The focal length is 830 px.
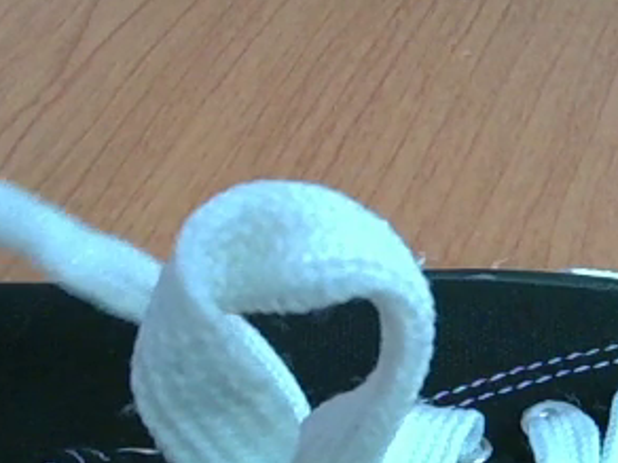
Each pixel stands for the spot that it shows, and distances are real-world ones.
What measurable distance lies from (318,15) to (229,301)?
0.598 feet

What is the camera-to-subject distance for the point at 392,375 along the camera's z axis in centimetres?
7.4

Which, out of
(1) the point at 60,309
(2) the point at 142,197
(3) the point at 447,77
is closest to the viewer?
(1) the point at 60,309

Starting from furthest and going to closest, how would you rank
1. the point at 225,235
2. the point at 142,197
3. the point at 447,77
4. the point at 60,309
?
1. the point at 447,77
2. the point at 142,197
3. the point at 60,309
4. the point at 225,235

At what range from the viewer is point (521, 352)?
14.3cm

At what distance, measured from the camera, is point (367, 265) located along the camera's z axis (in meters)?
0.066

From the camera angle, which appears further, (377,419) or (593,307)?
(593,307)

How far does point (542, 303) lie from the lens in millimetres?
151

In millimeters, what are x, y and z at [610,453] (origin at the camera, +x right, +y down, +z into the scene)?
(43, 32, 121)

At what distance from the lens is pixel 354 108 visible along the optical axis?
0.708 ft

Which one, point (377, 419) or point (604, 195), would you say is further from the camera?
point (604, 195)

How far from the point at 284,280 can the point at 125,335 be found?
3.40 inches

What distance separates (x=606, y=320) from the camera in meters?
0.146

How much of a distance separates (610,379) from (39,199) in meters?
0.133

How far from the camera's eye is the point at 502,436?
0.126 metres

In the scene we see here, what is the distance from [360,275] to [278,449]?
20 mm

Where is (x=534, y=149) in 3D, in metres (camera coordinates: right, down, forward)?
(0.056, -0.021, 0.210)

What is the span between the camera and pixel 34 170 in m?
0.202

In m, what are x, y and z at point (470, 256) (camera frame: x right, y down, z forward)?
(0.037, 0.006, 0.192)

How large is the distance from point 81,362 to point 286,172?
0.266 ft

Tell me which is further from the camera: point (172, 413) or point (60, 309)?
point (60, 309)

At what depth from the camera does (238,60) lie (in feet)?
0.736

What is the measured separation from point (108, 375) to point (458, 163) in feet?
0.349
